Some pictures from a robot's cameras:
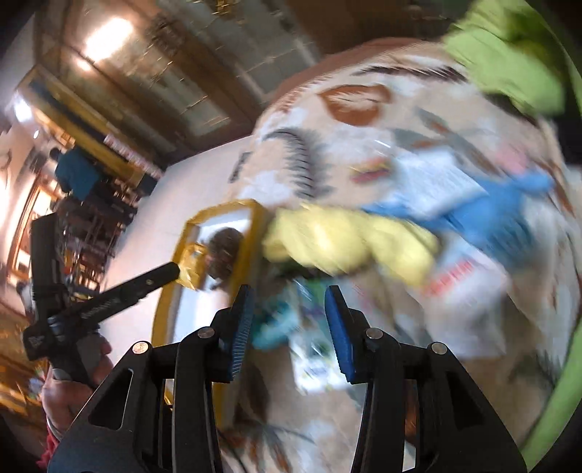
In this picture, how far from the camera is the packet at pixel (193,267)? 31.8cm
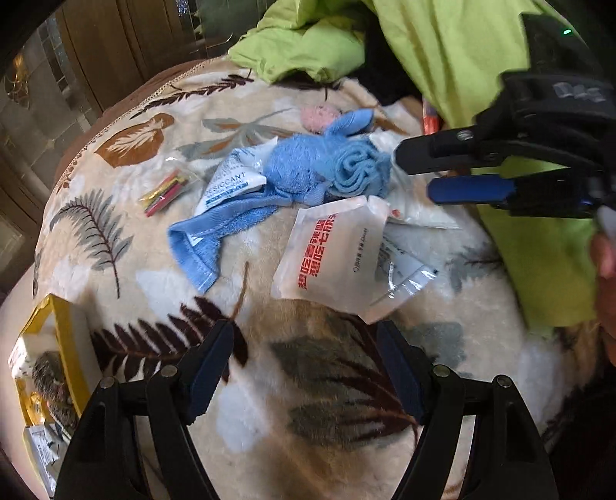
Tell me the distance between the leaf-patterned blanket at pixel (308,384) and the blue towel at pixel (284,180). 14.0cm
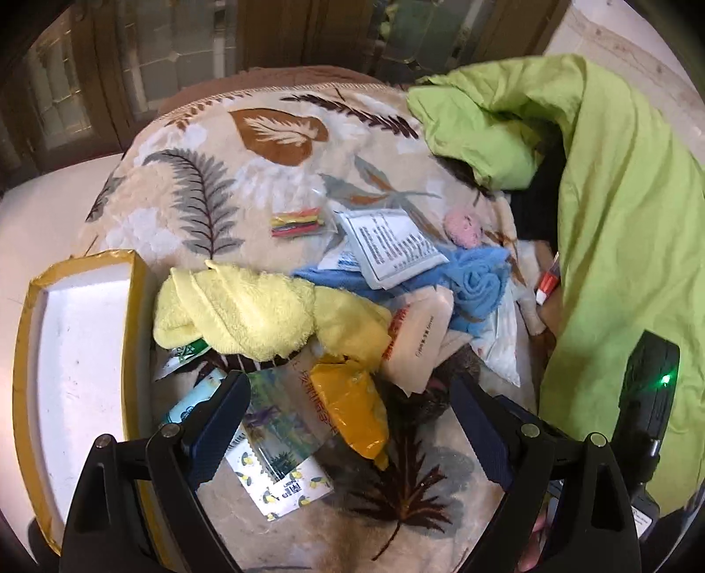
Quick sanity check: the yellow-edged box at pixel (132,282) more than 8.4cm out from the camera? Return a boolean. true
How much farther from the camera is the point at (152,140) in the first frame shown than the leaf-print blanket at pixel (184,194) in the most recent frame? 165.2cm
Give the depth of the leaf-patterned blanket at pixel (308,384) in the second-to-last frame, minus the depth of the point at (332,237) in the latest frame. -10.8cm
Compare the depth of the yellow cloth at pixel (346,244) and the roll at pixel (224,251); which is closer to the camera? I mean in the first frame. the yellow cloth
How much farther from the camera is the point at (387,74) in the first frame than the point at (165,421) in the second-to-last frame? 25.1cm
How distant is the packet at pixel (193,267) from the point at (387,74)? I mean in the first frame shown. 47.3cm
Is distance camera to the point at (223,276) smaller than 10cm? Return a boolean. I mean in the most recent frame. false
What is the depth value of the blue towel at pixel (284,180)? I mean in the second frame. 16.3cm
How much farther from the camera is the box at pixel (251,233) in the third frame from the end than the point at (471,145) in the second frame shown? 18.5cm
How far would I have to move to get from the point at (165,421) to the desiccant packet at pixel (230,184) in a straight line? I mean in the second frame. 14.9cm
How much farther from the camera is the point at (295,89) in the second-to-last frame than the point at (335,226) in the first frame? 9.7cm
